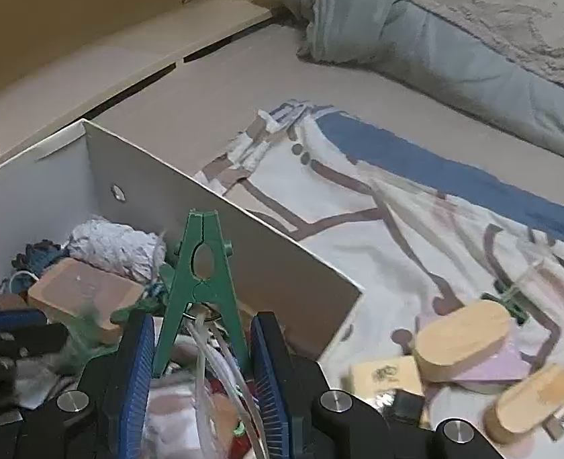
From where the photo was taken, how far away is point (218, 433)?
206 mm

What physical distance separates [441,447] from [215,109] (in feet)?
1.826

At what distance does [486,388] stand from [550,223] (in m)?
0.222

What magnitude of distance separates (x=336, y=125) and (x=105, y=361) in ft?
1.587

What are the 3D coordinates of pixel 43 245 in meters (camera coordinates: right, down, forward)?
(-0.204, 0.015, 0.315)

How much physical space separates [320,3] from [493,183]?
41.6 centimetres

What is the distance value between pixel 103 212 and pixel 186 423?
9.58 inches

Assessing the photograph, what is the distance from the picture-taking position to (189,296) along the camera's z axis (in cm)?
11.5

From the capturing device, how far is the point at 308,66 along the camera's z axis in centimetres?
68.8

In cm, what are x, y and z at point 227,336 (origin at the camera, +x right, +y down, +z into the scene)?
(-1.6, 3.4, 12.6)

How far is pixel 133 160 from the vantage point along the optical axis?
0.303 metres

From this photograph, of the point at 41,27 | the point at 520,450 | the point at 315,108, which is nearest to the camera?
the point at 520,450

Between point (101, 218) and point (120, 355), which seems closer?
point (120, 355)

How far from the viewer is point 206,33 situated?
723mm

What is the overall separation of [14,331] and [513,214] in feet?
1.520

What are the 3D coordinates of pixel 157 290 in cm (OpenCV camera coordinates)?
(-9.8, 4.9, 31.6)

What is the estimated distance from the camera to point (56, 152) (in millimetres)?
299

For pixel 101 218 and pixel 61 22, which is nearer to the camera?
pixel 101 218

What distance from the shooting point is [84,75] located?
605 mm

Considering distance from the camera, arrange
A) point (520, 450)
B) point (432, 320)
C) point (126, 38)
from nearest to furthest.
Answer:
point (520, 450)
point (432, 320)
point (126, 38)

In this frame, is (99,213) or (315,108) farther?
(315,108)

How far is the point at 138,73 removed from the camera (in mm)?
601

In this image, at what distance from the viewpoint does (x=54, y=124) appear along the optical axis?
1.646 feet
